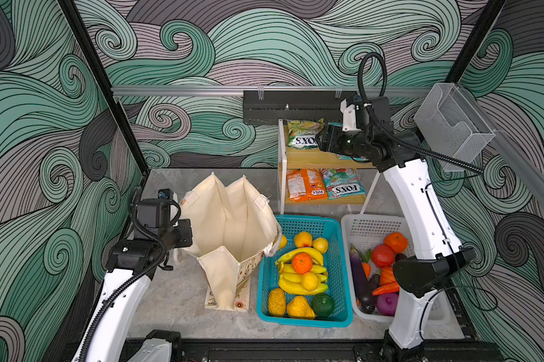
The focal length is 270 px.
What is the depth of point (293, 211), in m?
1.096
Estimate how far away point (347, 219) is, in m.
0.940
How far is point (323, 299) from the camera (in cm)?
80.6
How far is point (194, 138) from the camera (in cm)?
115.8
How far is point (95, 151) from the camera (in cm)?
91.6
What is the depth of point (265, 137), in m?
1.146
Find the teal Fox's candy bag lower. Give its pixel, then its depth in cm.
(341, 183), 92.8 cm
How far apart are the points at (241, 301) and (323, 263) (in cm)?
29.7
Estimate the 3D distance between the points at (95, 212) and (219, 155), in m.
0.542
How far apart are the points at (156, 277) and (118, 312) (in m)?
0.511
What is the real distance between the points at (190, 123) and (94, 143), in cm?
35.0
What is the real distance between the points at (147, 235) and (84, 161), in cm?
50.6
